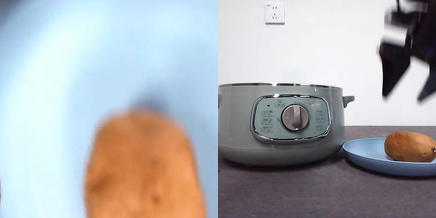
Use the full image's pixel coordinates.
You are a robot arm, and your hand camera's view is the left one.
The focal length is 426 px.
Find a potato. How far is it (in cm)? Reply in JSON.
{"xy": [145, 211], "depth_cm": 17.5}
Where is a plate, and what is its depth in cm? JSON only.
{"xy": [54, 107], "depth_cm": 23.6}
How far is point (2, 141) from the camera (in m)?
0.235
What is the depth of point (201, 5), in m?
0.227
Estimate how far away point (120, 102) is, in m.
0.235
